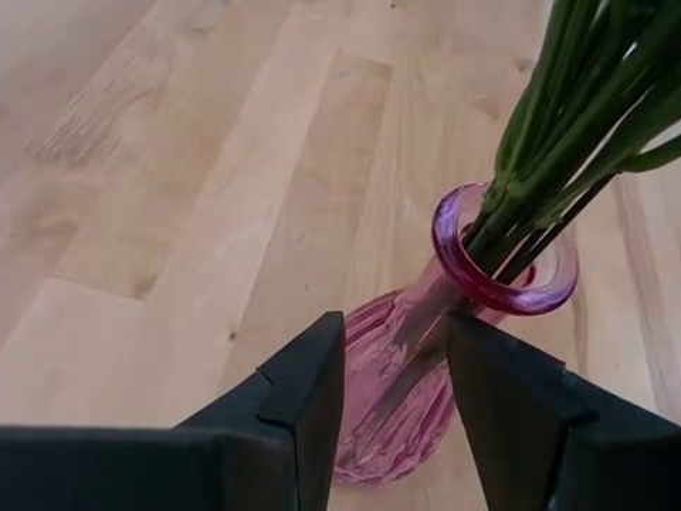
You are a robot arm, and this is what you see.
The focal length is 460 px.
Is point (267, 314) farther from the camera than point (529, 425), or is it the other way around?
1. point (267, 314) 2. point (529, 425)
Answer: 1.
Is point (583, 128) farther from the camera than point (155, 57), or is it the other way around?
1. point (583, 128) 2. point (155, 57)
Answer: 2.
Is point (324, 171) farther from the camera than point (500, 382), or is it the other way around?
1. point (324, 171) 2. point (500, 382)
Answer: 1.
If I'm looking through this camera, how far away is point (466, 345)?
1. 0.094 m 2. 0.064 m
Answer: 1.
